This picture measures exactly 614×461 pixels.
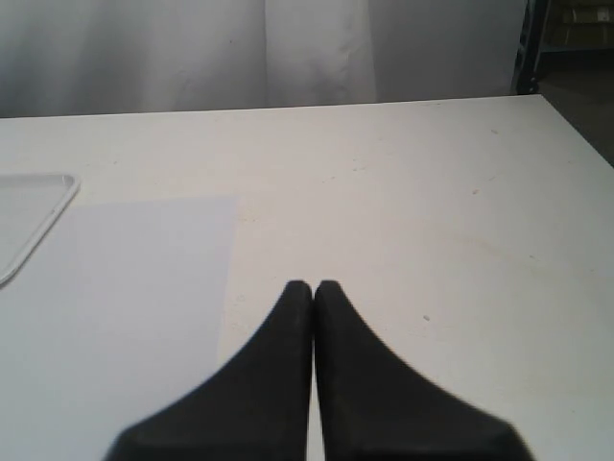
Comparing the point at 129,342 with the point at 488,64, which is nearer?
the point at 129,342

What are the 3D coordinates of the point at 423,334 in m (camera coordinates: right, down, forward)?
(0.082, 0.086, 0.331)

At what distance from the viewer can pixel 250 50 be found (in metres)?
0.716

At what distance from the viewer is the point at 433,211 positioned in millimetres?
449

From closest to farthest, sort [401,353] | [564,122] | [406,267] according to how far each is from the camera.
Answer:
[401,353] < [406,267] < [564,122]

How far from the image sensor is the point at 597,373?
30.0cm

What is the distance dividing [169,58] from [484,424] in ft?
2.470

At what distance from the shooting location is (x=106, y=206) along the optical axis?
0.480 meters

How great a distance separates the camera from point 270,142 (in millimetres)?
587

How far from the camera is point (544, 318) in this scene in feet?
1.109

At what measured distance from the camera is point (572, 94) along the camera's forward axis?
7.652ft

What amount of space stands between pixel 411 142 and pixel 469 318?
276mm

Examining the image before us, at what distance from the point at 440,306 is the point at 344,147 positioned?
26.6 centimetres

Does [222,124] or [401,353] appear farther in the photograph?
[222,124]

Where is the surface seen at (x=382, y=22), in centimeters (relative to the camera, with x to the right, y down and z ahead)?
(11.4, -27.9, 70.5)

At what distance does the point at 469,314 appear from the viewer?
344mm

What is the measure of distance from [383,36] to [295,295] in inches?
26.80
